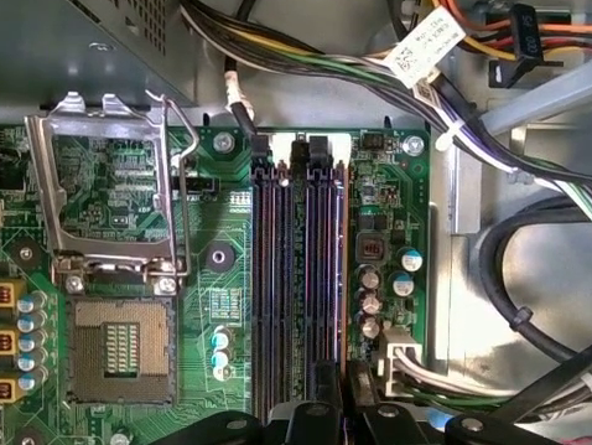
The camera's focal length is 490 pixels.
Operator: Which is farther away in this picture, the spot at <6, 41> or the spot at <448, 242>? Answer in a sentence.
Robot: The spot at <448, 242> is the farther one.
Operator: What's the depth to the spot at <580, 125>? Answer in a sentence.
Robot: It's 185 millimeters away.
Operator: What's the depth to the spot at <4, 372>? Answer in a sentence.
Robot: I'd estimate 190 millimeters.
